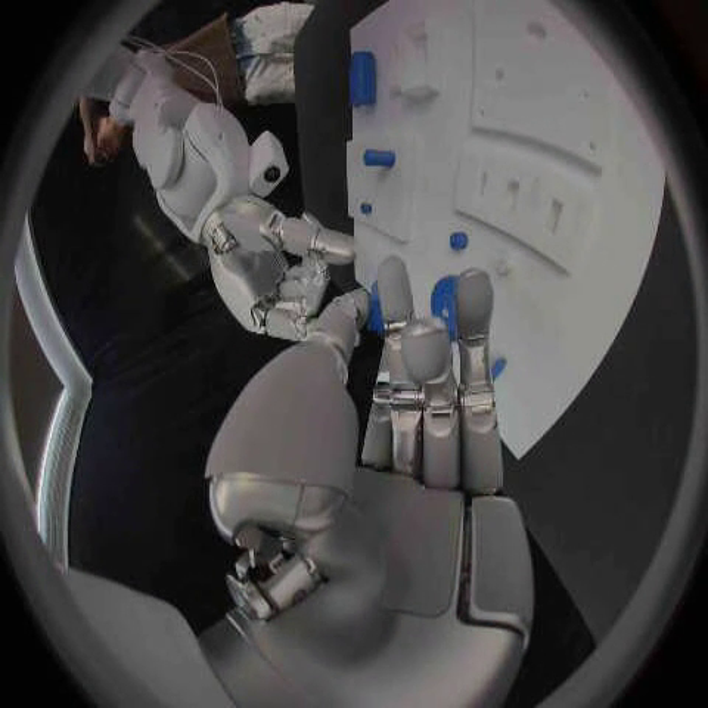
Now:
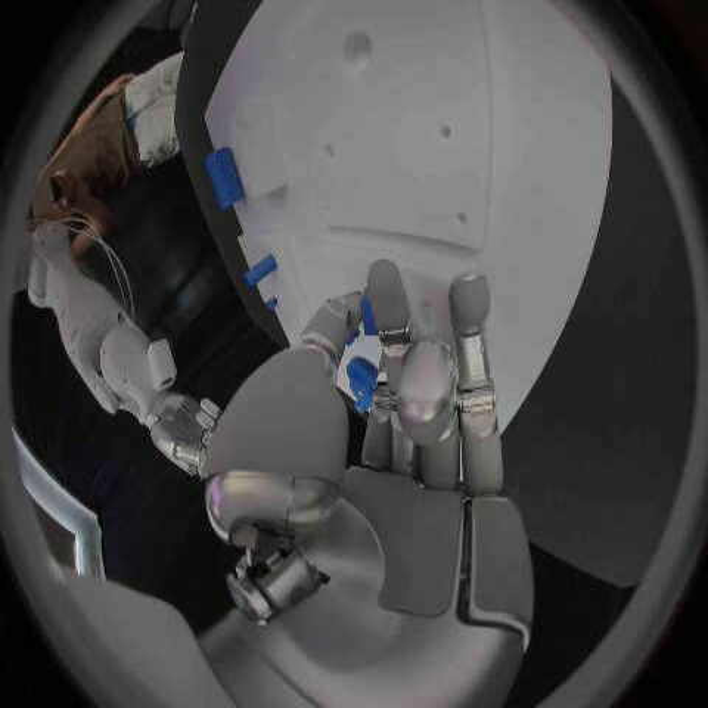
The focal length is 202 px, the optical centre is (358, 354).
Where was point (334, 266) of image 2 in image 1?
[464, 170]
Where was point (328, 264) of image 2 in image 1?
[457, 169]
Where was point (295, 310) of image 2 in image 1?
[391, 219]
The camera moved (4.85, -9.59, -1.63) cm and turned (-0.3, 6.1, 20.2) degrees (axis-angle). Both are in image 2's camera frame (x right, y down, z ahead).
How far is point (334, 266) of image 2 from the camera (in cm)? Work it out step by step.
Same point in image 1: (464, 170)
Lens distortion: too large to triangulate
Estimated depth: about 15.9 cm
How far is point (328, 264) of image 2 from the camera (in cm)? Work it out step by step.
Same point in image 1: (457, 169)
Lens distortion: too large to triangulate
Estimated depth: about 16.3 cm
